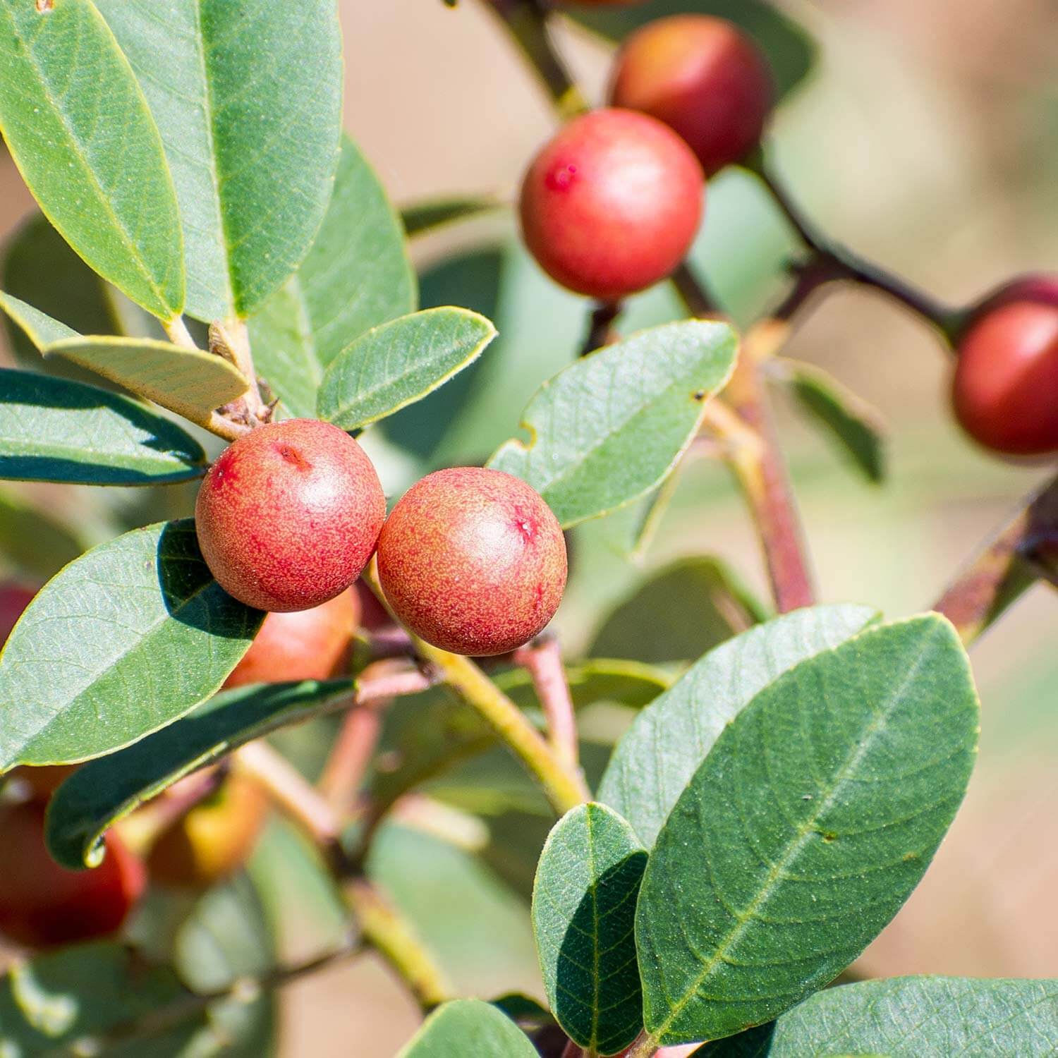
Query: Which is the more faraway one, the spot at pixel (x=601, y=420) or the ripe red berry @ (x=290, y=514)?
Result: The spot at pixel (x=601, y=420)
Query: I want to know how far the green leaf @ (x=804, y=829) is from the camera. (in cm)
Result: 10.7 centimeters
Query: checking depth order, the spot at pixel (x=108, y=259) or the spot at pixel (x=620, y=277) nearer the camera?
Result: The spot at pixel (x=108, y=259)
Query: What depth does the camera see the spot at pixel (x=870, y=711) at in cm?
Result: 10.4 centimeters
